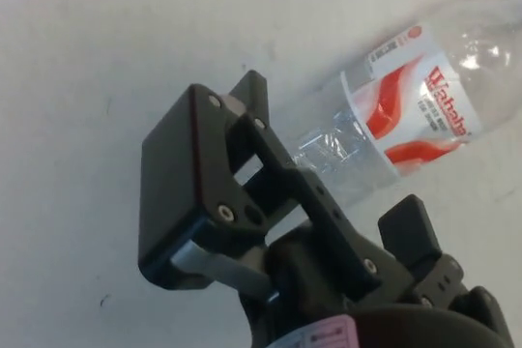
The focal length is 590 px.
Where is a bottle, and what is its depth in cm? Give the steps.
Position in the image: (449, 79)
Opposite edges: (403, 32), (470, 140)
Size in the image = sqrt((470 - 403)^2 + (140 - 32)^2) = 127 px
Real size: about 6.3 cm
Distance = focal length * real size / size in the image = 590 * 6.3 / 127 = 29.3 cm
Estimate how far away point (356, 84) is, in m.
0.294
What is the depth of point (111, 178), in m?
0.378
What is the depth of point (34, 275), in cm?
43.6
